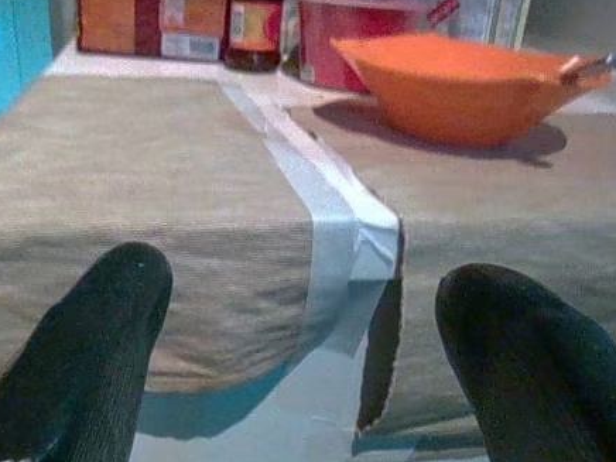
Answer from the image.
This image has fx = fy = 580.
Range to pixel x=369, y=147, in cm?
Estimated at 39.2 centimetres.

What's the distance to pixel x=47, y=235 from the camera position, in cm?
About 24.3 centimetres.

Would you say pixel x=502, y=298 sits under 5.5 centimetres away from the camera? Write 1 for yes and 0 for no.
0

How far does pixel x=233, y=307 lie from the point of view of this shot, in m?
That's 0.281 metres.

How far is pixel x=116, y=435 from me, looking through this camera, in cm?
Maybe 7.3 centimetres.

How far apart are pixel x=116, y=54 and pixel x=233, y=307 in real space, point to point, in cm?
It's about 45.3 centimetres.

